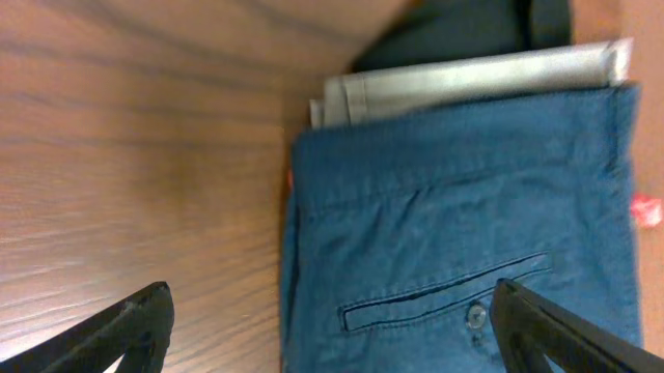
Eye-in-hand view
How far off is the surface at (230, 259) from the surface at (432, 98)?
A: 14 cm
B: 3 cm
C: 7 cm
D: 30 cm
A

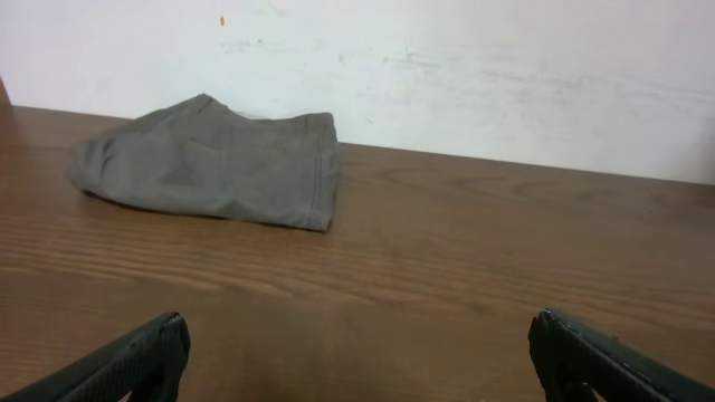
How far off is the surface at (141, 264) from the surface at (186, 180)?
A: 5 cm
B: 3 cm
C: 11 cm
C

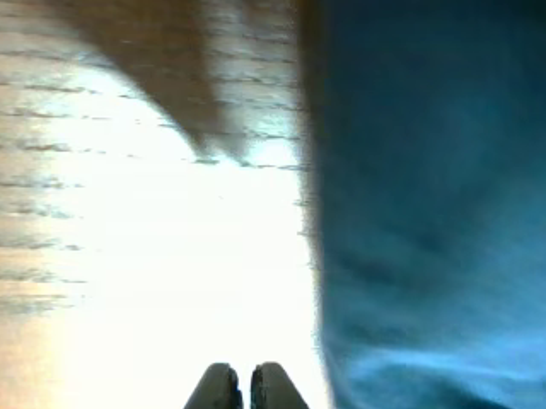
How far off is the surface at (52, 288) from the surface at (69, 218)? Round it.
2 cm.

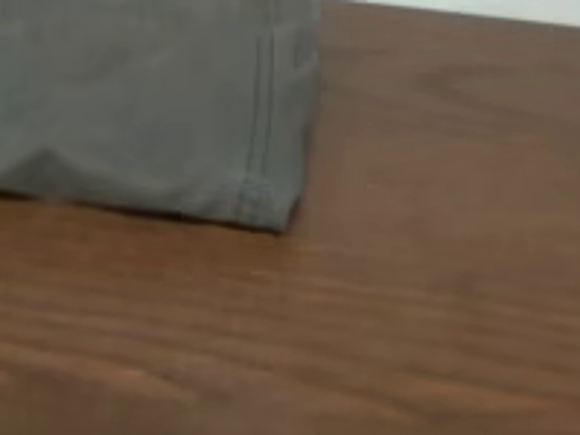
How far off is the surface at (389, 284) from the surface at (543, 319)?
A: 13 cm
B: 2 cm
C: 3 cm
D: 6 cm
D

